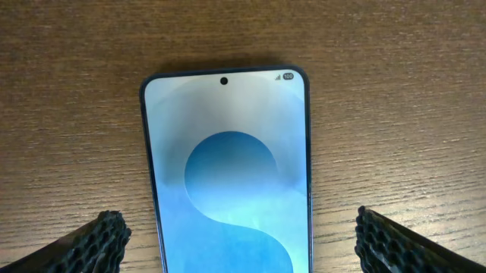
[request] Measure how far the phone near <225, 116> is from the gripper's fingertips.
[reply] ~0.047 m
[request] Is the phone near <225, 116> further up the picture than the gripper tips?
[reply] yes
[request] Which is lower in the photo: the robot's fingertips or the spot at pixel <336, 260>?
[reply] the spot at pixel <336, 260>
